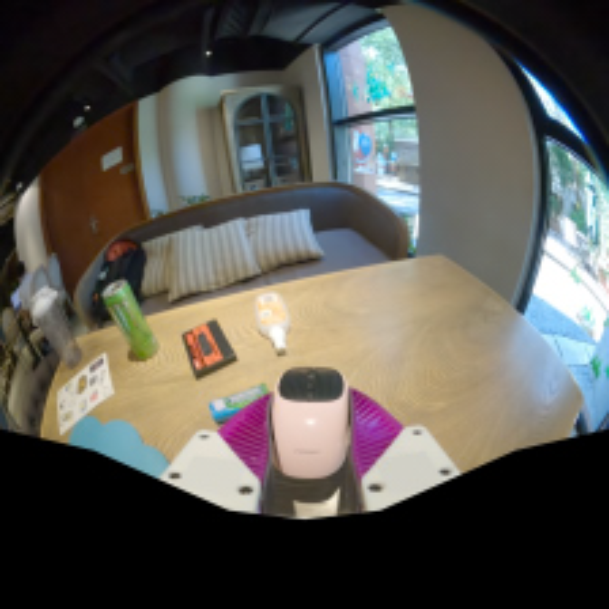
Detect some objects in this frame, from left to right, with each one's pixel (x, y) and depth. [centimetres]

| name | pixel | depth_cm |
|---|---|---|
| green can | [118, 297] | 30.4 |
| black backpack | [123, 259] | 111.3 |
| striped pillow | [159, 251] | 118.5 |
| striped pillow | [202, 259] | 106.5 |
| orange and black cassette | [207, 346] | 37.6 |
| blue and green packet | [224, 409] | 26.9 |
| glass door cabinet | [265, 126] | 186.0 |
| clear plastic bottle | [273, 316] | 41.6 |
| striped pillow | [278, 237] | 114.3 |
| gray sofa | [352, 227] | 136.4 |

